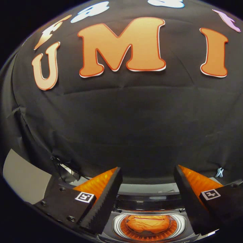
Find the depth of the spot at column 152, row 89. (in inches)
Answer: 16.5in.
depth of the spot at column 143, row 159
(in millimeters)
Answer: 663mm.
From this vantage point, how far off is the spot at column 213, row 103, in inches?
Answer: 15.2in.
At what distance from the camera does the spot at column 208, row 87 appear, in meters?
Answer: 0.354m.
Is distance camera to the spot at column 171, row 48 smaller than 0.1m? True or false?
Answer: False.
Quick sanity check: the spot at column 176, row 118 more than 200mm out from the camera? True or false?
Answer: True.
